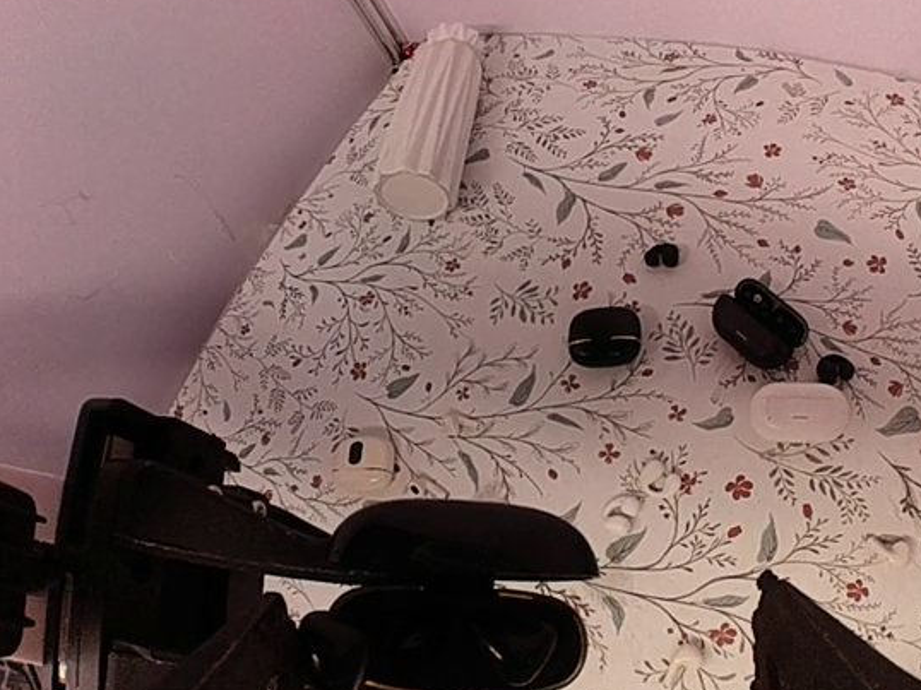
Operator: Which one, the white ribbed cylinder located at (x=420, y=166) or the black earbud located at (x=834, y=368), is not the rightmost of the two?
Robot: The white ribbed cylinder.
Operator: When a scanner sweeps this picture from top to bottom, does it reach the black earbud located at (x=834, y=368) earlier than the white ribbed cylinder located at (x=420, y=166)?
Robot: No.
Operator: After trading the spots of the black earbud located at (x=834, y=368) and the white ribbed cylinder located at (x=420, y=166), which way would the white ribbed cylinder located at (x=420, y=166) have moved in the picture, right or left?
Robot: Right.
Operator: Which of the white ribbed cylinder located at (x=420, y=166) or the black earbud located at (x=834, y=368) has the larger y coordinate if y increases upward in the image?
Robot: The white ribbed cylinder.
